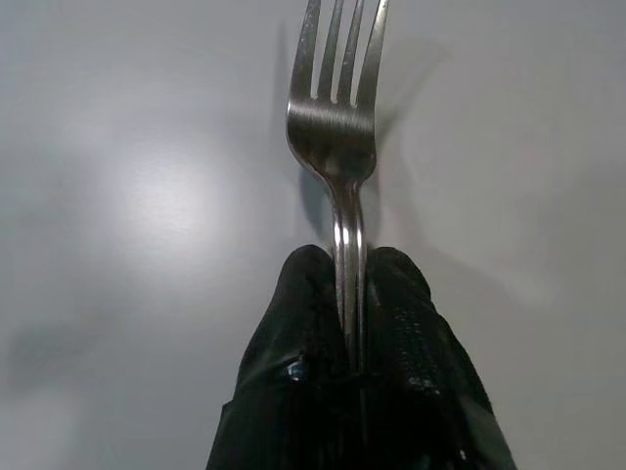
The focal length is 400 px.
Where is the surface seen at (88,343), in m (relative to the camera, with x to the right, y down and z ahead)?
(-0.054, 0.027, 0.095)

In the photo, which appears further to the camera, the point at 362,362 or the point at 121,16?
the point at 121,16

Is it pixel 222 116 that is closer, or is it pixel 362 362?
pixel 362 362

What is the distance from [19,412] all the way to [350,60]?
0.395 feet

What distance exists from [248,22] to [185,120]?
0.134 feet

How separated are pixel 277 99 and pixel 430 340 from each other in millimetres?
81

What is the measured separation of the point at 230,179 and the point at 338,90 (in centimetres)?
3.9

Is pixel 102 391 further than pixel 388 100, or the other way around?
pixel 388 100

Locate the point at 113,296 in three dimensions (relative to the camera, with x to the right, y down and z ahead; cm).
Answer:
(-5.0, 1.7, 9.9)

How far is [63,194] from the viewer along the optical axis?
0.108m

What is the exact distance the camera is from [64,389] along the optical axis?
0.092 metres

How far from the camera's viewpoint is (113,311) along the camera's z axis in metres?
0.098

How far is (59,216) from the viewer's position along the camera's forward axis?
0.348ft

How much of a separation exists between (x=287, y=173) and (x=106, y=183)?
1.97 inches

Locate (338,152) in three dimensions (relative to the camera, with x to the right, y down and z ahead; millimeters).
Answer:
(7, -21, 108)

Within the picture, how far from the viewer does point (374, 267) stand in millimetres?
96

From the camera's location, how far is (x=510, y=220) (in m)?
0.112

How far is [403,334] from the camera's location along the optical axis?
0.233 feet

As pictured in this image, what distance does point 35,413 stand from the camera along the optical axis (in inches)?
3.55

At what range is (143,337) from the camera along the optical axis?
0.315 ft
